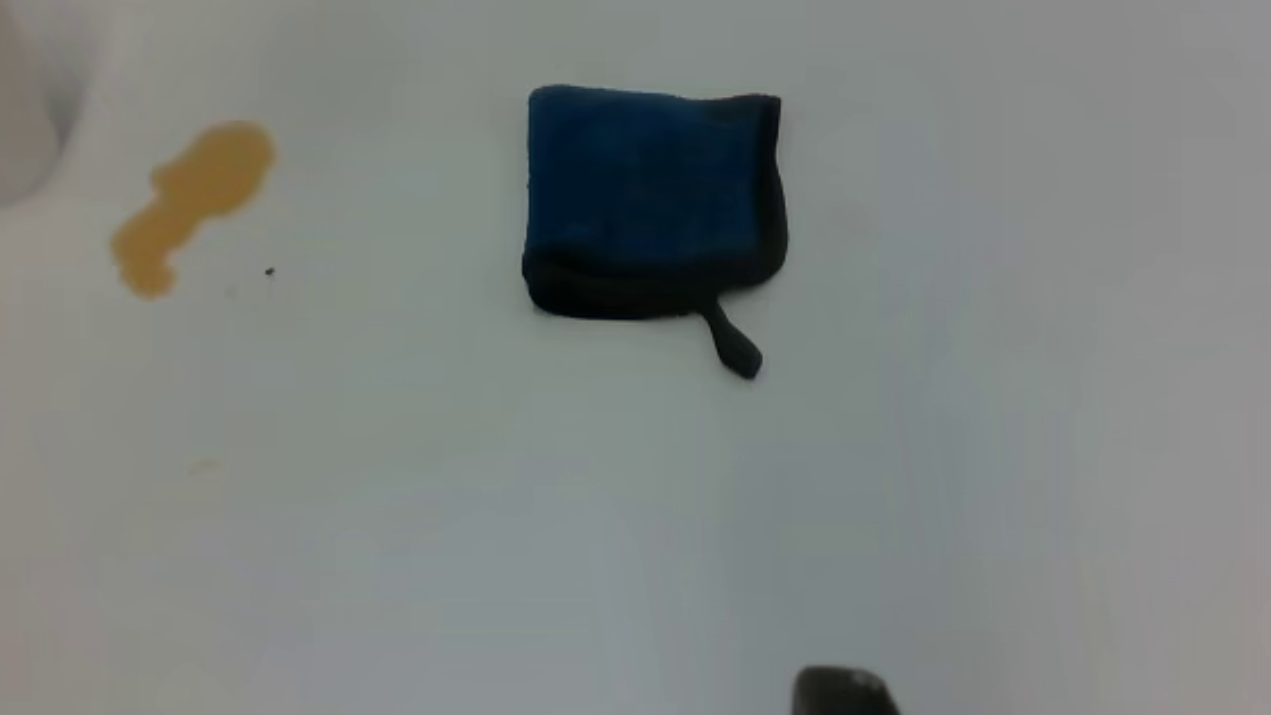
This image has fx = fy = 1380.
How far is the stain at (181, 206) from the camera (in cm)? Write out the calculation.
Actual span ≈ 9.4 cm
Edge pixels: (121, 274), (255, 126)
Apparent span = √((255 - 121)² + (274 - 126)²) = 200 px
Depth = focal length × actual span / apparent span = 1380 × 9.4 / 200 = 64.9 cm
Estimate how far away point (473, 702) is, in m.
0.488
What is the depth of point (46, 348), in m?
0.581
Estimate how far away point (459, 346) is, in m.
0.569
